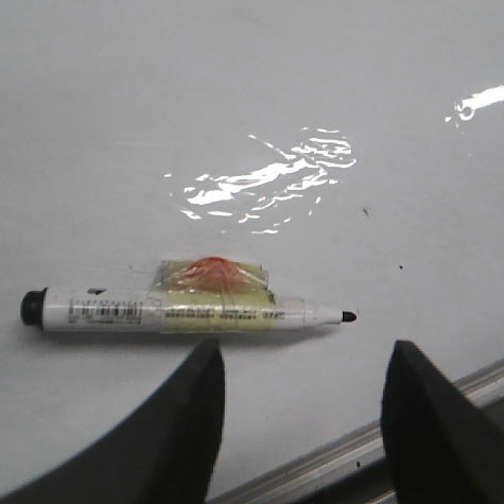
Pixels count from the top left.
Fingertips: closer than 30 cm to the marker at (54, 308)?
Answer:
yep
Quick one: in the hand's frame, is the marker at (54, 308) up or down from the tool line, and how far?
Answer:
down 2.2 cm
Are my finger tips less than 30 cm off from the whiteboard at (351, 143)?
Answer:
yep
